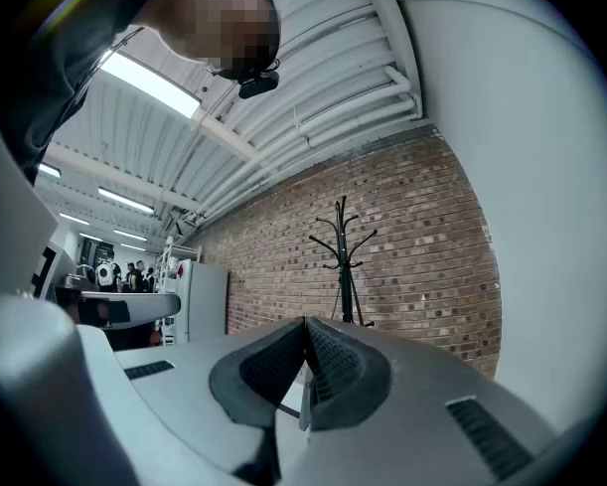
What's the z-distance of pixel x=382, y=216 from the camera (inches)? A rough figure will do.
41
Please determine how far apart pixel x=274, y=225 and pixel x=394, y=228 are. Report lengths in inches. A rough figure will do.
48
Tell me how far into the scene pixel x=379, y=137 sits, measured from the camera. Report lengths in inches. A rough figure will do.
47
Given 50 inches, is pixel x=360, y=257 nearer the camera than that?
Yes
